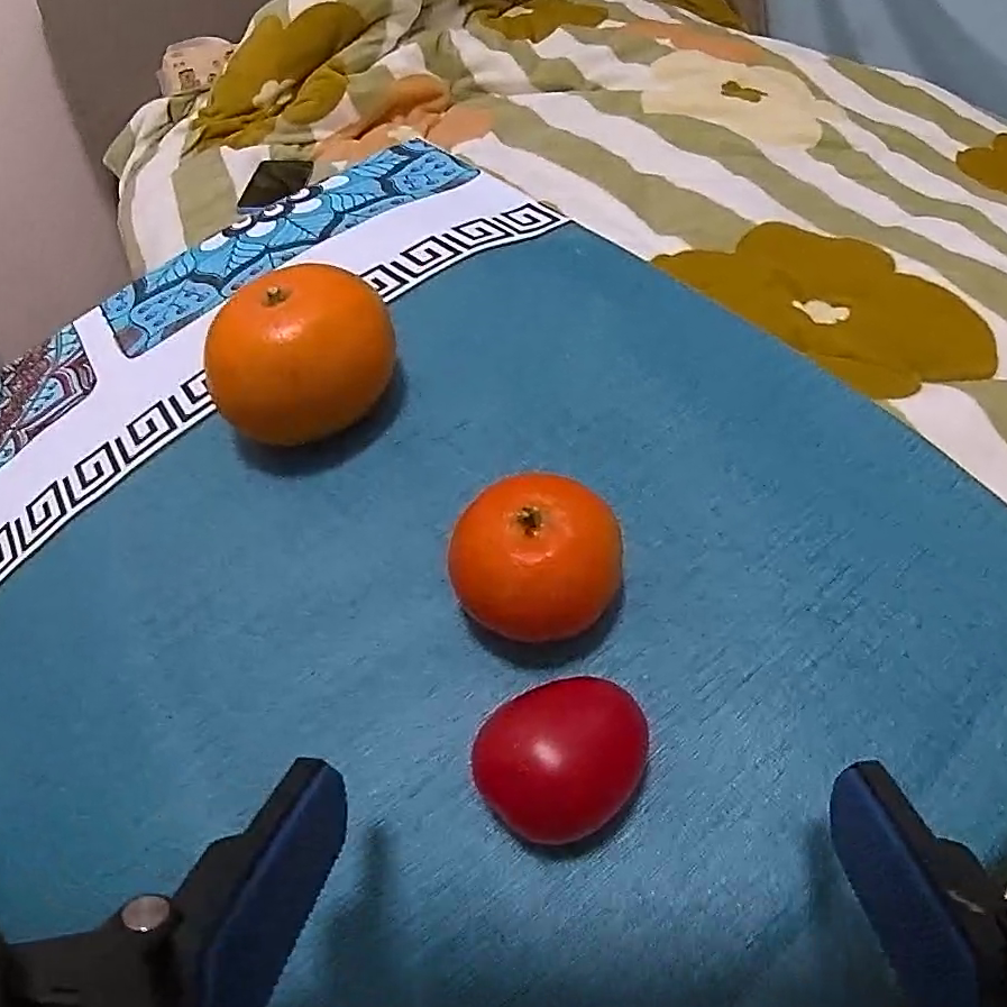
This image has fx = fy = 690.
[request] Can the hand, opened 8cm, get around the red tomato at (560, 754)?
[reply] yes
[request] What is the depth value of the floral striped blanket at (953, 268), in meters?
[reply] Somewhere near 0.533m.
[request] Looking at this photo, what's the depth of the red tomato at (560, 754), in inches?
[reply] The red tomato at (560, 754) sits about 4.8in away.
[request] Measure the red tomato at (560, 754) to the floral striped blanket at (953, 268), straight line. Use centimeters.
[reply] About 63.6cm apart.
